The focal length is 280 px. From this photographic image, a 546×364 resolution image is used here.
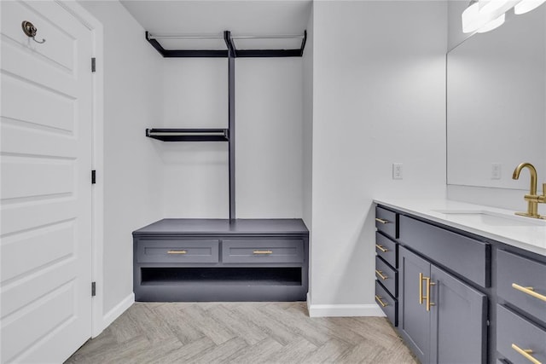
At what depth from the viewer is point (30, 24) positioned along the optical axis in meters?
1.35

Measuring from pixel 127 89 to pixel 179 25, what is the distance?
76 cm

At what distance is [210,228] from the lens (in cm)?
244

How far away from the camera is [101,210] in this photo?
73.6 inches

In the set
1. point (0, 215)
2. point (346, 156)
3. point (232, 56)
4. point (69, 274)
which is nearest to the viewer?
point (0, 215)

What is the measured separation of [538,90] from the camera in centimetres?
142

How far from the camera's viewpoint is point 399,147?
6.82ft

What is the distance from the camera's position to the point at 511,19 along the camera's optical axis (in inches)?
61.6

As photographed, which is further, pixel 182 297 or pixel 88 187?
pixel 182 297

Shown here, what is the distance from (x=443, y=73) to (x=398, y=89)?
13.8 inches

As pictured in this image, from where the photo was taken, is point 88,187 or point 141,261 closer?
point 88,187

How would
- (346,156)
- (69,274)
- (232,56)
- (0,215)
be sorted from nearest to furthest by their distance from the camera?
(0,215), (69,274), (346,156), (232,56)

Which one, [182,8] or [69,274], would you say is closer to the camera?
[69,274]

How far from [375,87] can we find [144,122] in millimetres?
1969

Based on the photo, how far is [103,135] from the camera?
6.19ft

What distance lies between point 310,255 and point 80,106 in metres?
1.86

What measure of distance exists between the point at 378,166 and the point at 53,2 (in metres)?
2.22

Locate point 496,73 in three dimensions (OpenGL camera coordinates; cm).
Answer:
(136, 66, -169)

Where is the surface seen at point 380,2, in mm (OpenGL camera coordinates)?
(791, 1329, -2047)

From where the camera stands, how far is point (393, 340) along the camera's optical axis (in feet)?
5.95

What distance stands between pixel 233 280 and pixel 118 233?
100 centimetres

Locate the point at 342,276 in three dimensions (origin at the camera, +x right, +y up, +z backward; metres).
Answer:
(0.52, -0.71, -2.09)

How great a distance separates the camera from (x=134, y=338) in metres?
1.82
